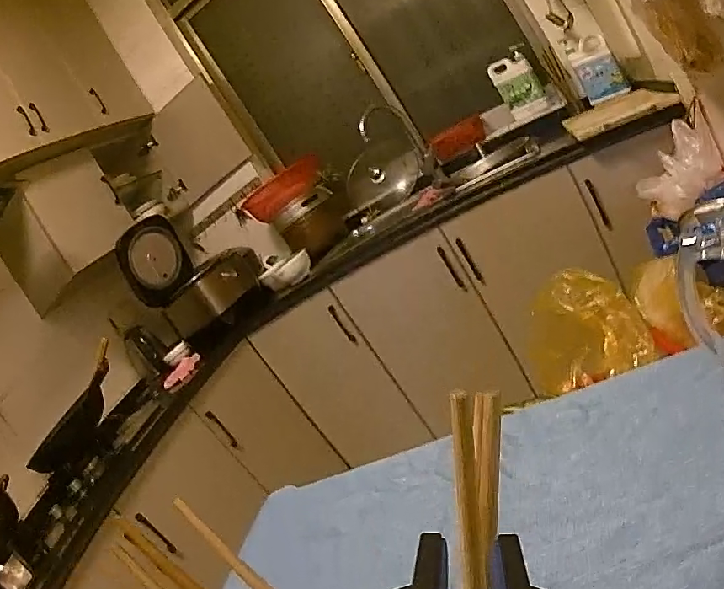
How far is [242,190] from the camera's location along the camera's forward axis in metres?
2.044

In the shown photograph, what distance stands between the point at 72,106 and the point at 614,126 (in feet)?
5.726

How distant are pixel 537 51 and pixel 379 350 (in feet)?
3.853

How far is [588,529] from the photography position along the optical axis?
0.979 feet

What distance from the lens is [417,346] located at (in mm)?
1515

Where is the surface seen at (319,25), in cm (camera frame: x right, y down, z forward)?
(-20.6, -104.4, 181.0)

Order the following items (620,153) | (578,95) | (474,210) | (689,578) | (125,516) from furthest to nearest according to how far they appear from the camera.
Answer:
(578,95), (474,210), (620,153), (125,516), (689,578)

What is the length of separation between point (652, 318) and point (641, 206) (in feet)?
1.936

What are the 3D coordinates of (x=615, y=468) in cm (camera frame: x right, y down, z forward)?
(18.6, 12.4, 33.3)

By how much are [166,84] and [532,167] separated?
1.548 meters

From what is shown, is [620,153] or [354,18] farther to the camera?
[354,18]

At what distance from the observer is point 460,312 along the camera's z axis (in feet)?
4.703

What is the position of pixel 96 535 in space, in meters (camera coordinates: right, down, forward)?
(-0.603, 0.468, 0.931)

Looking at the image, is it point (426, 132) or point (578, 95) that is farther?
point (426, 132)

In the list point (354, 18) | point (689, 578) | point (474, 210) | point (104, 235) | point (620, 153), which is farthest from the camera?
point (354, 18)

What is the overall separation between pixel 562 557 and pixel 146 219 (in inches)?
70.51

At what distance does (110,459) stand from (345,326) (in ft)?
2.538

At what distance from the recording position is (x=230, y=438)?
4.592ft

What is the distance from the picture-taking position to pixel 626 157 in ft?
3.707

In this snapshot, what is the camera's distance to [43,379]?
149.8 centimetres

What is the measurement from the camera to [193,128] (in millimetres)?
1986

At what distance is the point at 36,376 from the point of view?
58.41 inches
